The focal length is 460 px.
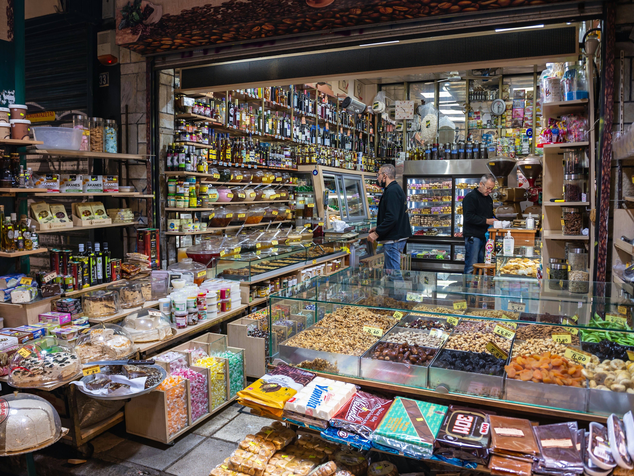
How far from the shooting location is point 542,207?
5.20 m

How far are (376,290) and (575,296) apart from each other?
1.25 meters

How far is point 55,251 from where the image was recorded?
3.89m

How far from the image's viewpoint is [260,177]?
651 cm

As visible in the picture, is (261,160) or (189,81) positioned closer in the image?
(189,81)

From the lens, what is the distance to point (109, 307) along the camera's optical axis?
149 inches

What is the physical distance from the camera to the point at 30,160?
5560mm

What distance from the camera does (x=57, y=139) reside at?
12.9ft

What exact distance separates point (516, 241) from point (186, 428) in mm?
4788

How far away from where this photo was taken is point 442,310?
9.67 ft

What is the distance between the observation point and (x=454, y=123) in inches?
429

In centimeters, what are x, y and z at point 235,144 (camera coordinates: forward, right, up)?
(620, -110, 125)

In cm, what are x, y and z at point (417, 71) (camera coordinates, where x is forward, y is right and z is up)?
(423, 92, 152)

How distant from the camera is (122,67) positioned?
16.9 feet

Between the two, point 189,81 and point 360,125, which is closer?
point 189,81

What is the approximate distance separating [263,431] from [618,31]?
376cm

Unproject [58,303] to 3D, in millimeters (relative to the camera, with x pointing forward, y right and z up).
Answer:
(3659, -2052, -524)

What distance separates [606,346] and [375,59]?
317 cm

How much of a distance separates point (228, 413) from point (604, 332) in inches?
104

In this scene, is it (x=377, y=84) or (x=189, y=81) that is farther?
(x=377, y=84)

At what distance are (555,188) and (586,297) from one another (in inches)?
80.7

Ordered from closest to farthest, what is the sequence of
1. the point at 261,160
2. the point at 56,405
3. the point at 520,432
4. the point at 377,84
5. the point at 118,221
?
1. the point at 520,432
2. the point at 56,405
3. the point at 118,221
4. the point at 261,160
5. the point at 377,84

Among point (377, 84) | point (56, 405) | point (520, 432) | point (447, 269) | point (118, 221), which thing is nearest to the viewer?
point (520, 432)
